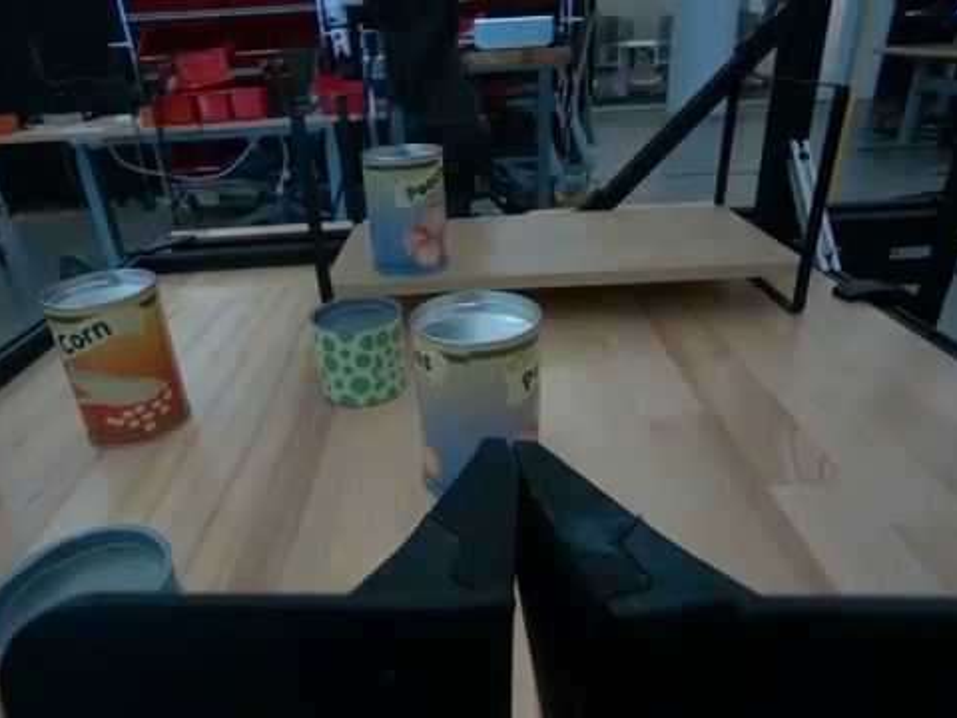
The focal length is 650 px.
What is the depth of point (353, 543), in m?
0.34
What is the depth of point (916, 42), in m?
5.55
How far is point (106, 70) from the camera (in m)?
3.48
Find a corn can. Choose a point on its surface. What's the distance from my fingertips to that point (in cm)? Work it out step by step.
Where the fingertips would meet: at (522, 478), depth: about 11.0 cm
Corn can: at (114, 358), depth: about 40.1 cm
Forward = object depth - fingertip depth = 40.1 - 11.0 = 29.1 cm
Right of the fingertips: about -22.8 cm
Down from the fingertips: about -2.4 cm
Total distance = sqrt(forward^2 + right^2 + down^2) = sqrt(29.1^2 + (-22.8)^2 + (-2.4)^2) = 37.0 cm
